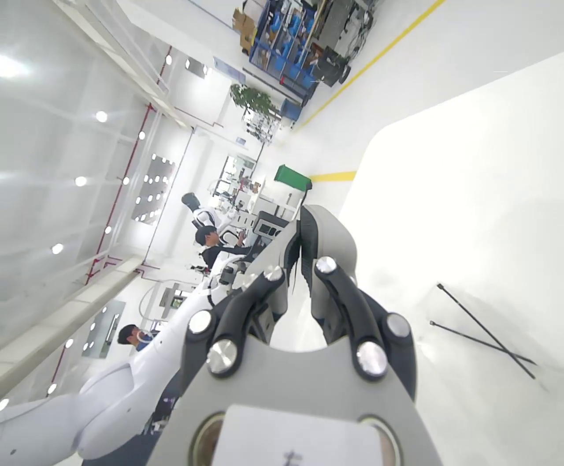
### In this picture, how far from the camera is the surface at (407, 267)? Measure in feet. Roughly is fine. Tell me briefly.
Close to 1 ft.

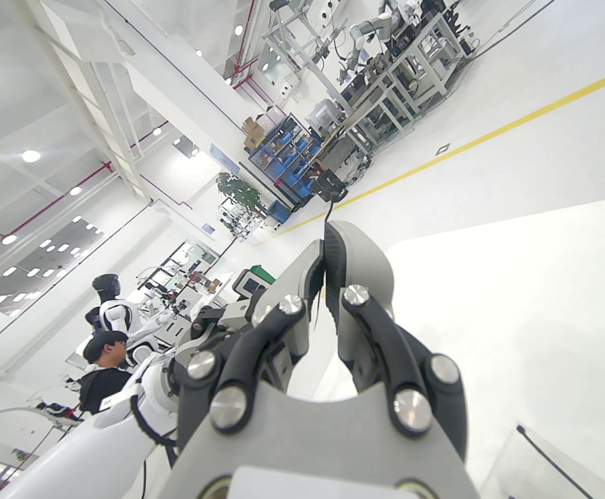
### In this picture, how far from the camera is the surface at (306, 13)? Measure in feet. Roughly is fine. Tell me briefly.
Close to 12 ft.

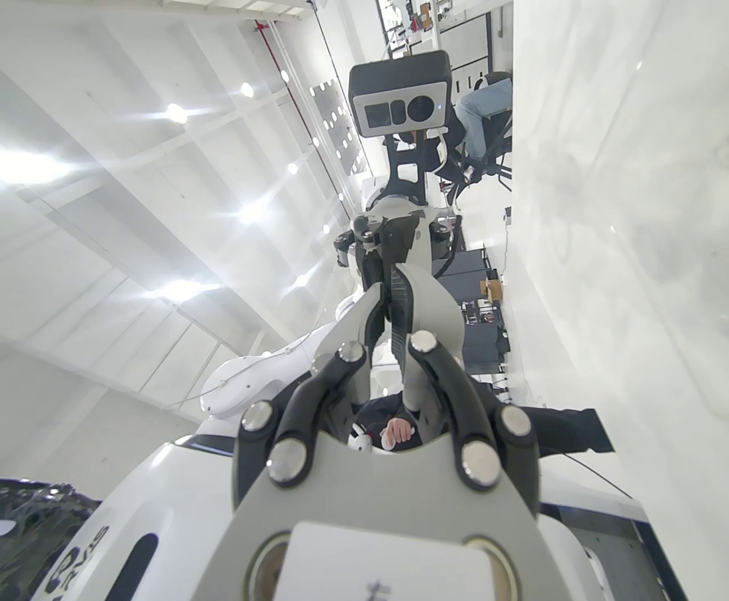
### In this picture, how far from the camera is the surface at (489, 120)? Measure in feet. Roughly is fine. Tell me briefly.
Close to 6 ft.

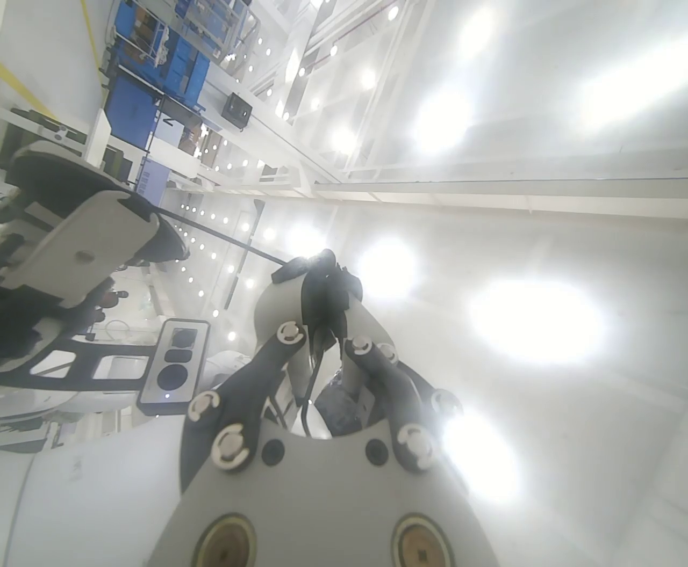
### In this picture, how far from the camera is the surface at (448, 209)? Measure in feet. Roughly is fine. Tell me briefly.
Close to 9 ft.

